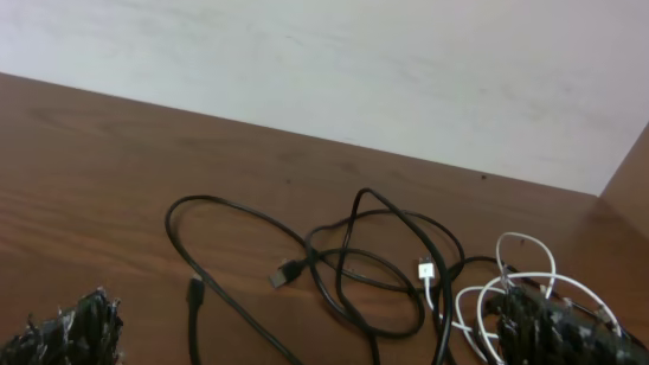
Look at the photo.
Of point x=424, y=72 and point x=473, y=244, the one sitting further away is point x=424, y=72.
Of the two, point x=379, y=128 and point x=220, y=193, the farther is point x=379, y=128.
Checking point x=592, y=353 against point x=62, y=24, the farther from the camera turns out to be point x=62, y=24.
Point x=232, y=95 lies at roughly 0.588m from the camera.
Point x=424, y=72 lies at a distance from point x=232, y=95 of about 0.291m.
